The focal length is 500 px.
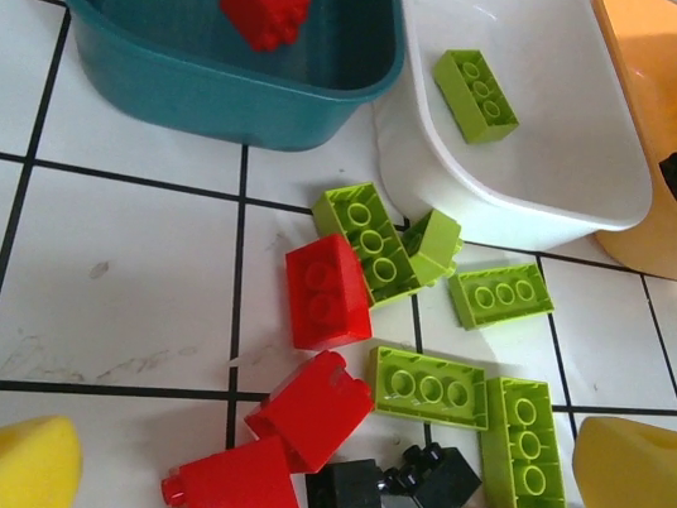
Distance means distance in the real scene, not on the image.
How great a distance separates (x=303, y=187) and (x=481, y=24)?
24.2cm

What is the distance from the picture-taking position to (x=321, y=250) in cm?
23.6

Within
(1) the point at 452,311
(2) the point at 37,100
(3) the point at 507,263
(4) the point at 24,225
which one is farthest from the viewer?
(3) the point at 507,263

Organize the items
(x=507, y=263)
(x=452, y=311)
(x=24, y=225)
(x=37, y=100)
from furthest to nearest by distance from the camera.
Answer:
(x=507, y=263)
(x=452, y=311)
(x=37, y=100)
(x=24, y=225)

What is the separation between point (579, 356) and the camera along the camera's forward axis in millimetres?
314

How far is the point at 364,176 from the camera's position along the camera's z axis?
0.300m

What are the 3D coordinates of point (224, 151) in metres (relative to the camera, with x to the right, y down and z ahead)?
(-0.061, -0.055, 0.266)

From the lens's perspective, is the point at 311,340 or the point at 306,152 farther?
the point at 306,152

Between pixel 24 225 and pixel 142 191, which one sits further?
pixel 142 191

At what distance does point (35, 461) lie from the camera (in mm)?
79

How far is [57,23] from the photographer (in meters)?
0.255

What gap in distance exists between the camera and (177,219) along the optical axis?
0.240m

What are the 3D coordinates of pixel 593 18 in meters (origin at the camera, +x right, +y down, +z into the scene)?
(0.179, -0.166, 0.358)

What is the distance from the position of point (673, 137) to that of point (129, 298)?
482 millimetres

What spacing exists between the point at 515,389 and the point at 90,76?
0.267 meters

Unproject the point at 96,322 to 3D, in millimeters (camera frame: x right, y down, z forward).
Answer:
(-102, 29, 206)

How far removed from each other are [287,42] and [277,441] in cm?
23.4

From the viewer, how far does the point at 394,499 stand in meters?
0.213

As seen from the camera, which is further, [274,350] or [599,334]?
[599,334]

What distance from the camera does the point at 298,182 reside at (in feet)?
0.914

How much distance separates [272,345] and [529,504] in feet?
0.472

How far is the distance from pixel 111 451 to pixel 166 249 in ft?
0.295

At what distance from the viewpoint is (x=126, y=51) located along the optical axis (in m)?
0.192
